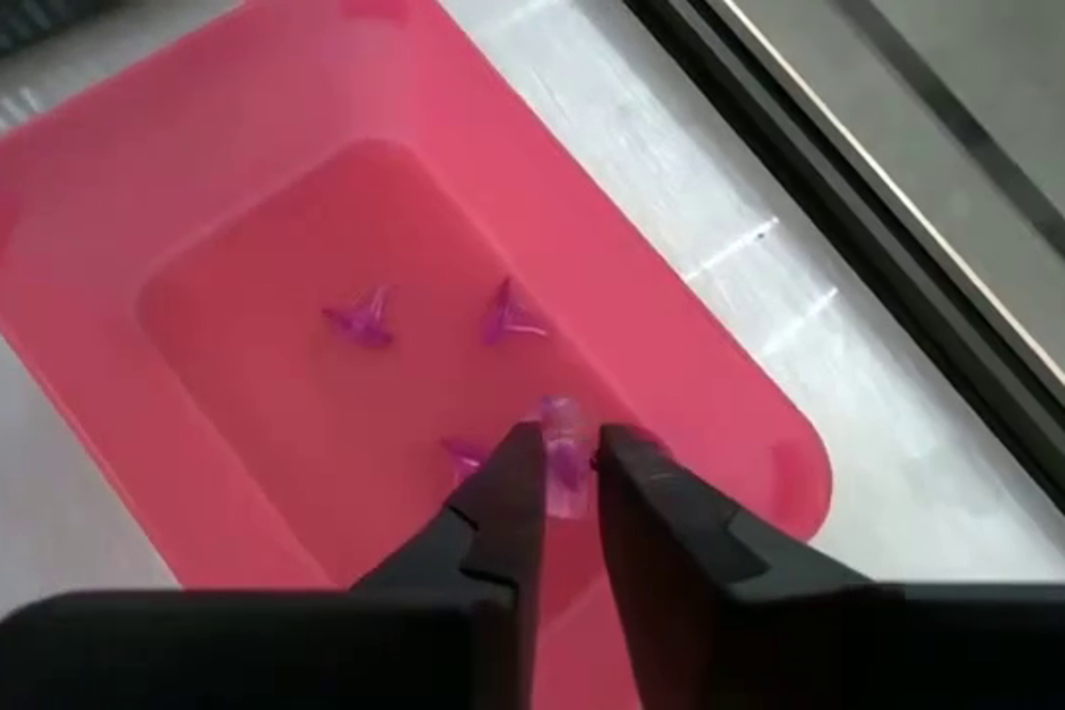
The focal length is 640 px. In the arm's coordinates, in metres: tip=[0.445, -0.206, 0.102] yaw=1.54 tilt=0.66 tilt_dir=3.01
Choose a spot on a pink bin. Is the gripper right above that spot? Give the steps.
Pink bin: pixel (73, 217)
Spot straight below the gripper: (534, 498)
Gap right in the picture ~ -0.124 m
Gap up in the picture ~ 0.066 m
Picture right, in the arm's axes = (cos(yaw), sin(yaw)) = (cos(1.54), sin(1.54)) = (0.031, 1.000)
Picture up, in the arm's axes = (-sin(yaw), cos(yaw)) = (-1.000, 0.031)
Move = gap right * picture right + gap up * picture up = -0.124 * (0.031, 1.000) + 0.066 * (-1.000, 0.031) = (-0.070, -0.122) m
New position = tip + move = (0.445, -0.206) + (-0.070, -0.122) = (0.375, -0.328) m
Distance to move = sqrt((-0.070)**2 + (-0.122)**2) = 0.141 m
Lined up (within 0.02 m)? 0.141 >= 0.02, so no
